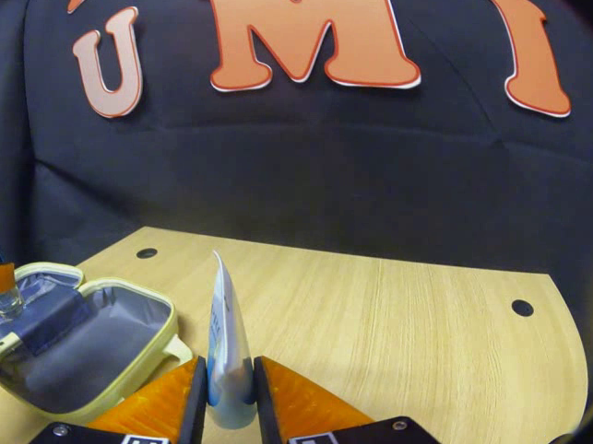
Input: Is the point at [290, 422] located more distant from the camera compared to the wooden table at [397, 352]?
A) Yes
B) No
Output: B
Input: Is the point at [365, 398] located more distant from the camera compared to the point at [346, 24]?
A) No
B) Yes
Output: A
Input: Is the point at [274, 143] located more distant from the camera compared to the point at [444, 339]?
A) Yes
B) No
Output: A
Input: Is the point at [259, 221] located more distant from the camera compared to the point at [210, 102]?
A) Yes
B) No
Output: A
